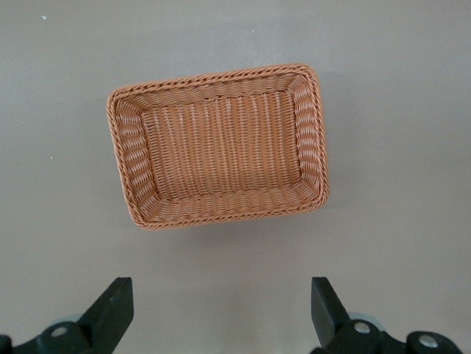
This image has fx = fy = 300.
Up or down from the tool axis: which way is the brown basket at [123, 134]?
Move up.

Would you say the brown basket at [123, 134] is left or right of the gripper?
It's left for the brown basket at [123, 134].

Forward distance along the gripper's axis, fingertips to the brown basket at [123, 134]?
Looks like 351 millimetres.

